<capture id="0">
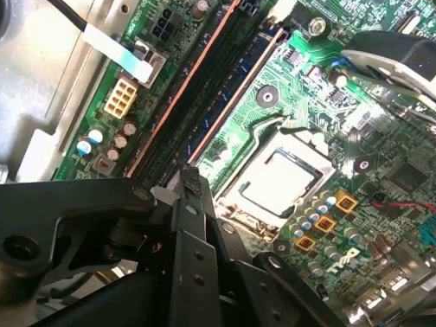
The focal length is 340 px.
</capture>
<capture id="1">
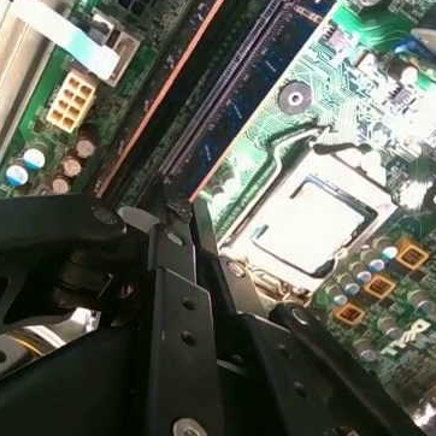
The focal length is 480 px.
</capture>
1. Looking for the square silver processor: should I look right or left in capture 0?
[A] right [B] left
A
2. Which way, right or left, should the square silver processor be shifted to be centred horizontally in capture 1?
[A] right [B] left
B
